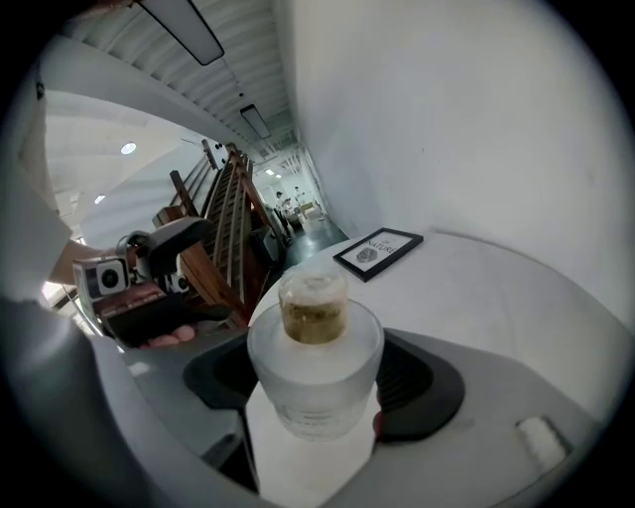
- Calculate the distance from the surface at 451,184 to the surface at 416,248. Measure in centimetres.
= 20.6
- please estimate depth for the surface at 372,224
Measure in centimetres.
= 106.6
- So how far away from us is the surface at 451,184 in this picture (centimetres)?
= 29.7
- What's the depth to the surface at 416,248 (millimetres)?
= 332
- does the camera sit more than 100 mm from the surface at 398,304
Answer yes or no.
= yes
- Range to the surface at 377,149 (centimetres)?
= 56.3
